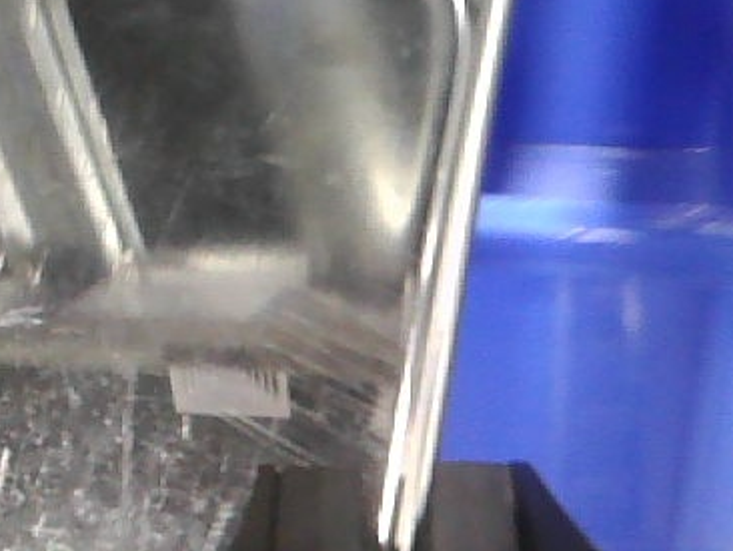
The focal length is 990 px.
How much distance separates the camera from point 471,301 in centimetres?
26.5

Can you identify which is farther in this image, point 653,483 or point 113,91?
point 653,483

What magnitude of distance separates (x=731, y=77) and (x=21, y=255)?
17.85 inches

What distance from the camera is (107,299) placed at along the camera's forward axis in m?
0.203

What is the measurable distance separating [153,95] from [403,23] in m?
0.060

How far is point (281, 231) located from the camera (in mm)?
200

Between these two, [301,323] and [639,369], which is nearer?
[301,323]

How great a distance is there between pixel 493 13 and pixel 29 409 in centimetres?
11.6

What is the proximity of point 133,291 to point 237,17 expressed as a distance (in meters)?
0.066

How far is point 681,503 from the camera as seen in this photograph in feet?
1.030

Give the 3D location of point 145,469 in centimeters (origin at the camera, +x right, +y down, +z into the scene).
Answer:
(-3.9, 3.4, 17.5)

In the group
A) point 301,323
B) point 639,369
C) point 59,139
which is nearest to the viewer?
point 301,323

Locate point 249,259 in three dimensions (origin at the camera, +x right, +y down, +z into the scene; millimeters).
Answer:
(-23, -3, 199)

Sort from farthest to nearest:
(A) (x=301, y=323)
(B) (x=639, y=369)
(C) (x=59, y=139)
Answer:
(B) (x=639, y=369) > (C) (x=59, y=139) > (A) (x=301, y=323)

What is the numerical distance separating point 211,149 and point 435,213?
0.061 meters

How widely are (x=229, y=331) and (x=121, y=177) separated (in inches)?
2.10

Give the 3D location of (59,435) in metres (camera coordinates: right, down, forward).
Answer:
(-0.056, 0.029, 0.184)

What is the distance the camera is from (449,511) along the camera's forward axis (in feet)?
0.343

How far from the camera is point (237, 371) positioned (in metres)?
0.182

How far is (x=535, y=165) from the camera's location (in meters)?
0.637

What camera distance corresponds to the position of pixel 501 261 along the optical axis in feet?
0.828

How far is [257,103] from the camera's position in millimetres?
217

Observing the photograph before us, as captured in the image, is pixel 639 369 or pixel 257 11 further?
pixel 639 369
